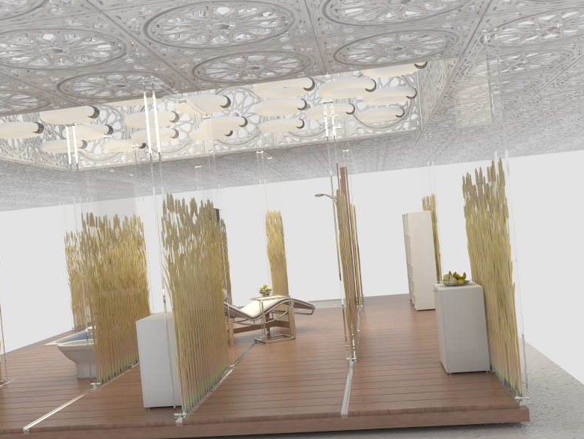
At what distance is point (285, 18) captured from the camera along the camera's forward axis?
4.60 m

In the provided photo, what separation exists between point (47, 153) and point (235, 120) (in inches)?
138

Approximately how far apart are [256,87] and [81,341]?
11.5ft

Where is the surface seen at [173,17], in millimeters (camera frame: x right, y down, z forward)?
(-775, -1310, 4343)

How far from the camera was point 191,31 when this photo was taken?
4.67 m

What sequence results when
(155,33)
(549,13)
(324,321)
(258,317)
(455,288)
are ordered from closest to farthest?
1. (155,33)
2. (549,13)
3. (455,288)
4. (258,317)
5. (324,321)

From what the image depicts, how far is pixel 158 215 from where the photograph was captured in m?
5.03

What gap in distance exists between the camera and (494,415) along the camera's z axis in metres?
4.62

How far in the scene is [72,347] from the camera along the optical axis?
6899mm

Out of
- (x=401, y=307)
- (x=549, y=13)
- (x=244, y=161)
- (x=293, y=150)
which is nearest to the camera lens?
(x=549, y=13)

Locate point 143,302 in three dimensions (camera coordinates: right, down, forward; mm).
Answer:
(-1779, 987, 7842)

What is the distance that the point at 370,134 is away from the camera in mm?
11141

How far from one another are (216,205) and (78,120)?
2.94 metres

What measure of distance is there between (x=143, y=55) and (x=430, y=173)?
20.4ft

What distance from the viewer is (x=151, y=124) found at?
16.7ft

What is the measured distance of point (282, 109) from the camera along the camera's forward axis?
9382 mm

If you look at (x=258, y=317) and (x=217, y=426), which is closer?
(x=217, y=426)

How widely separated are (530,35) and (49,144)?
24.1 ft

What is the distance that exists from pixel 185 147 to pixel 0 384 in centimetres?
340

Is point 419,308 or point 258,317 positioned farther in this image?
point 419,308

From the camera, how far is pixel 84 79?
18.5 feet

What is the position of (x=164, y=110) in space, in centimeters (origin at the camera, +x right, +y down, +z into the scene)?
(-100, -86, 524)

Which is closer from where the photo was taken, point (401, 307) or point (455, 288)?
point (455, 288)
